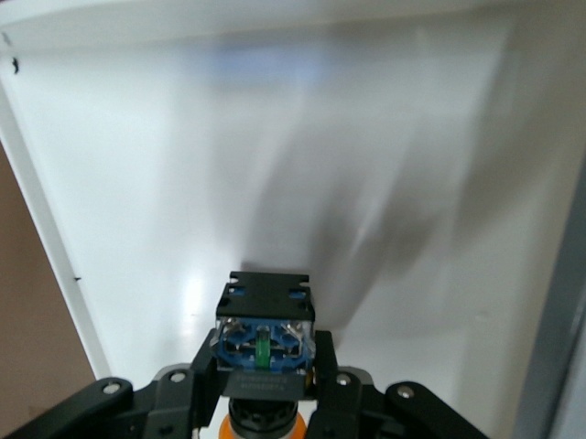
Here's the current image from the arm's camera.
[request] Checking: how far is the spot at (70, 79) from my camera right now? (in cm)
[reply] 13.3
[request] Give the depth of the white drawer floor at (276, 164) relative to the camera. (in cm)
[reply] 14.0
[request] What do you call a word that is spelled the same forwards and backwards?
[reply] It is called a palindrome.
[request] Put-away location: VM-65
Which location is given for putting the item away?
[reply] VM-65
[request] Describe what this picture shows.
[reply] A black gripper with a blue and clear part in its middle is seen from above against a smooth, pale surface with raised edges and soft shadows.
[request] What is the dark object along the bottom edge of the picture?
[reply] It is a black mechanical gripper with arms reaching out to both sides.
